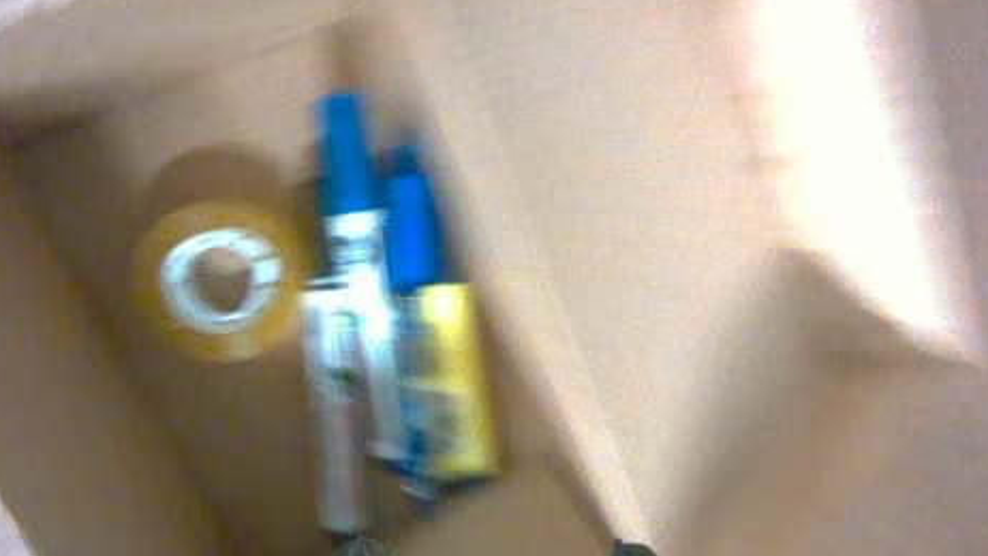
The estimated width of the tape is 6 cm.
